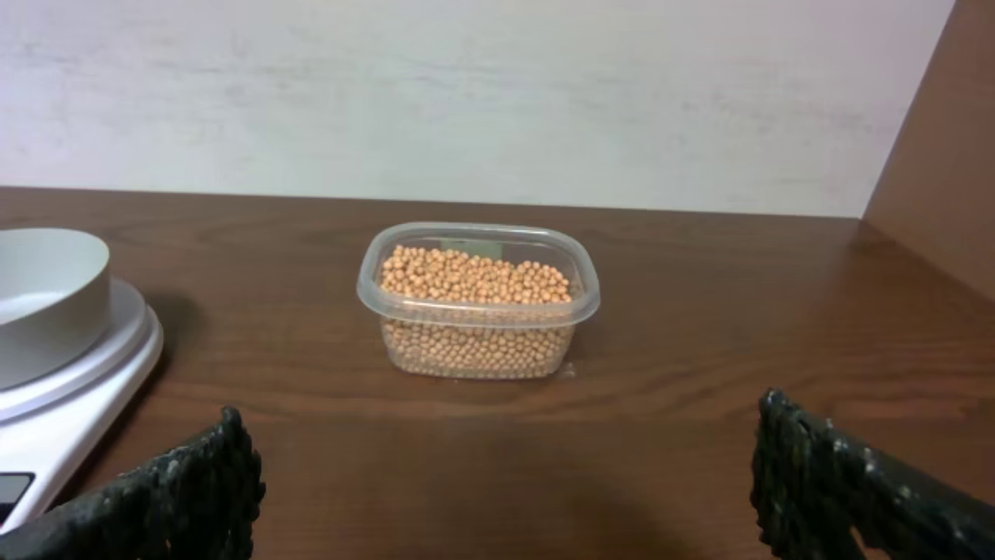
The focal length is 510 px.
<question>Compared with panning right, does panning the camera left carry more or less chance of the white scale at (59,409) blocking the middle of the view?</question>
<answer>more</answer>
<question>After turning this image 90 degrees to the left, is the white scale at (59,409) in the bottom or top half?</question>
<answer>bottom</answer>
